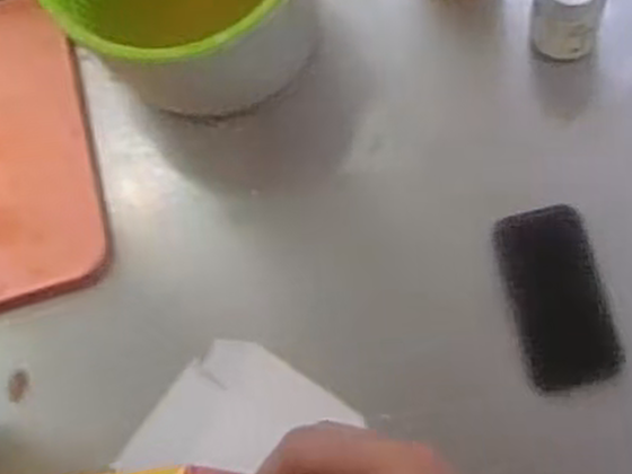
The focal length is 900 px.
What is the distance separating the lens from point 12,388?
83.3cm

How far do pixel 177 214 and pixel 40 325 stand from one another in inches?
5.96

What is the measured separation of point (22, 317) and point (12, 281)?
0.118ft

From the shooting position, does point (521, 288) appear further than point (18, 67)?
No

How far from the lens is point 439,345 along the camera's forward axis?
0.855 meters

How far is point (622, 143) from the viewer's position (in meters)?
0.825

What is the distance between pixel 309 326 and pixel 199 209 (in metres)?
0.153

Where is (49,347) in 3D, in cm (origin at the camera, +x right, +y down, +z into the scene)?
(-23.1, 9.5, 84.7)

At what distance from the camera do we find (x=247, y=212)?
87.6 cm

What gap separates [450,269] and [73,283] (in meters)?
0.342

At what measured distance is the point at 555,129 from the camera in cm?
84.1

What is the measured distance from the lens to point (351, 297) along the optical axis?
87.4 cm

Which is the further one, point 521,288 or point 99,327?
point 99,327

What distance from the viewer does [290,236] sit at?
34.49 inches

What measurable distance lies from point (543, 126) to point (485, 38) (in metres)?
0.104

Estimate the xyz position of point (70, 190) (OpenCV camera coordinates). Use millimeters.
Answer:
(-225, -45, 879)

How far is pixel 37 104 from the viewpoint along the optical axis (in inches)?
35.67

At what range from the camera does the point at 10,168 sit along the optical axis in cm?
89.7

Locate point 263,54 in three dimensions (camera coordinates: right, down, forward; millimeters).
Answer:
(-48, -169, 842)

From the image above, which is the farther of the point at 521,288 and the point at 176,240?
the point at 176,240

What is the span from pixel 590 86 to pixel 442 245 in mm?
210
